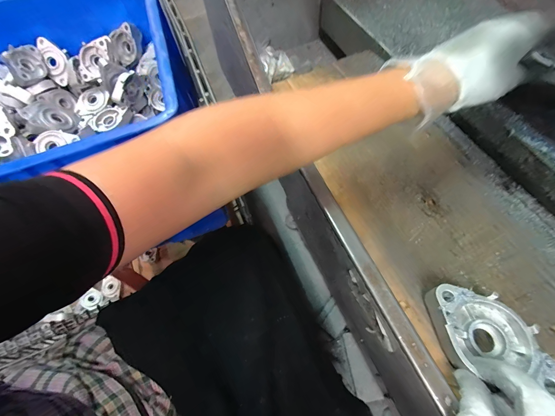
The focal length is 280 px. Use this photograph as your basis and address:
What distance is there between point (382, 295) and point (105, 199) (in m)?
0.234

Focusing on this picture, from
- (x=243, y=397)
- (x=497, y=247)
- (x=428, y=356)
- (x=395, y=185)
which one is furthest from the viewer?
(x=243, y=397)

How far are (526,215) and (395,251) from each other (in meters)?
0.140

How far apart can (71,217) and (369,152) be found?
305 millimetres

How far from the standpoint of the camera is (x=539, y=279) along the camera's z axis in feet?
0.854

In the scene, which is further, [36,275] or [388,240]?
[388,240]

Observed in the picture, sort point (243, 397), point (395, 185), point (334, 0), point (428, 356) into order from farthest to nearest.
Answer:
point (334, 0) > point (243, 397) > point (395, 185) > point (428, 356)

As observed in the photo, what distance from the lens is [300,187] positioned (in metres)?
0.377

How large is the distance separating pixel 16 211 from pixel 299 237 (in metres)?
1.038

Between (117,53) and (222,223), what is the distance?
1.628ft

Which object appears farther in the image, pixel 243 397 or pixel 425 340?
pixel 243 397

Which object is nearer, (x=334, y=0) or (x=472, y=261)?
(x=472, y=261)

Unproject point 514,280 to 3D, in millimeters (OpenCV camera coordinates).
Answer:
(222, 67, 266)

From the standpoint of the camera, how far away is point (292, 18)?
0.632 m

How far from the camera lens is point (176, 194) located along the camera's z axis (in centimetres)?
21.6

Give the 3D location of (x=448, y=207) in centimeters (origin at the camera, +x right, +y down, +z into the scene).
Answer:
(18.5, -0.1, 30.5)

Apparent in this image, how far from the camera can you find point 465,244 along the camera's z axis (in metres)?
0.287

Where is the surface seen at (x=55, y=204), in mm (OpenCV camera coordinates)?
(-136, -2, 173)

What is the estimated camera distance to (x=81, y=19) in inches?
25.49

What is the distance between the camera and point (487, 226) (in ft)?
0.945

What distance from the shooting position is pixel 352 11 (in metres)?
0.542

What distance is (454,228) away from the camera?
0.295m

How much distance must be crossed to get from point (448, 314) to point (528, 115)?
0.247m
